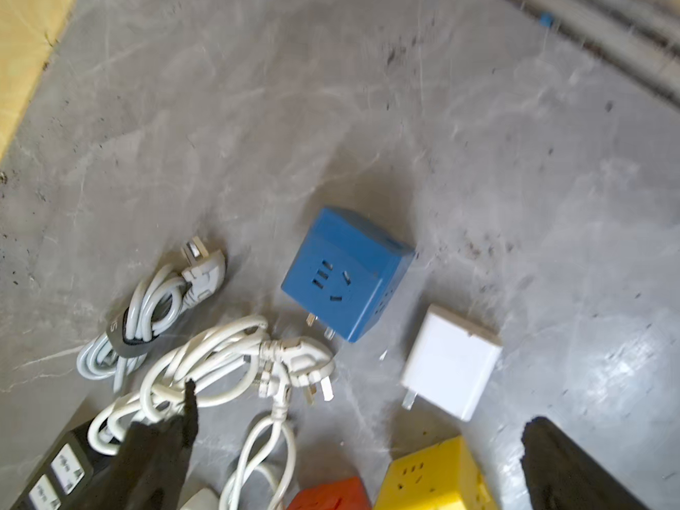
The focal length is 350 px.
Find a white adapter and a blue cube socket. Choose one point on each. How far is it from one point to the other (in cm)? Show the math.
White adapter: at (455, 352), depth ≈ 21.8 cm
Blue cube socket: at (349, 267), depth ≈ 20.8 cm
Offset across the image ≈ 8.4 cm
Depth offset = 21.8 - 20.8 = 1.0 cm
Distance = √(offset across the image² + depth offset²) = √(8.4² + 1.0²) = 8.5 cm
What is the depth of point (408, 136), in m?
0.255
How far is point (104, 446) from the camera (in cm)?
31.0
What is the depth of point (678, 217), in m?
0.204
